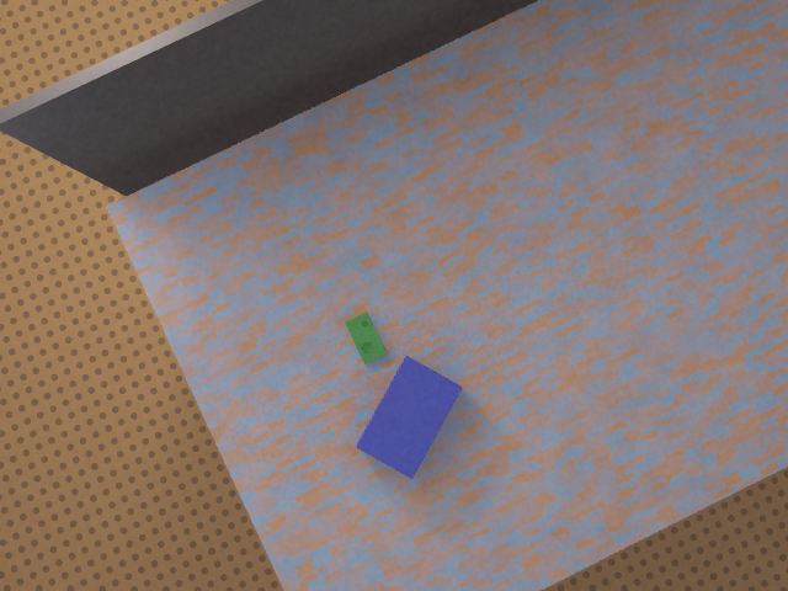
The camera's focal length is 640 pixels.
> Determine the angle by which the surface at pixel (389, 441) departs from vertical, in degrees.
90
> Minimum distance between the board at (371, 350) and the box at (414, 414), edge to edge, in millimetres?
32
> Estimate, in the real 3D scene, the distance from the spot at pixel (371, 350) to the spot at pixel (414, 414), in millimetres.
145
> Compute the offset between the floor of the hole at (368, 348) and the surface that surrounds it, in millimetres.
6
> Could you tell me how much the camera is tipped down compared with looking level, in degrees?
86
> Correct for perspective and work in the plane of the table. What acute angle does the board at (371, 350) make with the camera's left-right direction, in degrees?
64
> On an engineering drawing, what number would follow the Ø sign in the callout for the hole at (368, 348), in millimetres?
23
